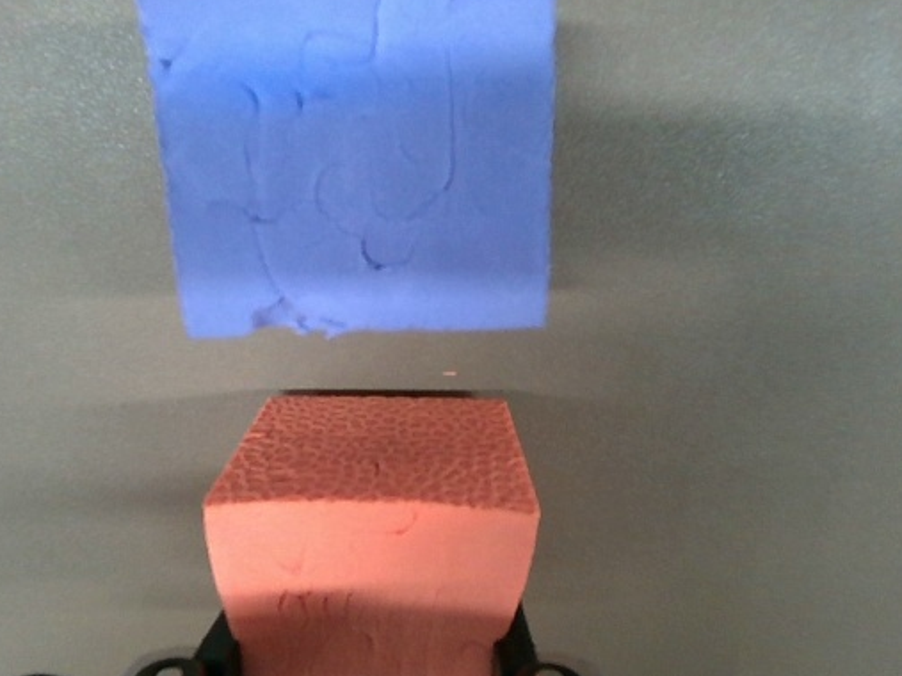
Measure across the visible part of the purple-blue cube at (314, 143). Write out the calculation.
Real size ≈ 6.0 cm
Edge pixels: (159, 143), (552, 143)
Size in pixels = 552 - 159 = 393 px
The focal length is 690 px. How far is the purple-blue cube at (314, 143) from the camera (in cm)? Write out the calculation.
Depth = focal length · real size / size in pixels = 690 · 6.0 / 393 = 10.5 cm
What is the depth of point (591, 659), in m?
0.217
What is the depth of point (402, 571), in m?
0.127
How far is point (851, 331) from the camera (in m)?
0.183
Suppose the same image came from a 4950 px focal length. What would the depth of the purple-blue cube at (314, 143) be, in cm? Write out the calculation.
Depth = focal length · real size / size in pixels = 4950 · 6.0 / 393 = 75.6 cm
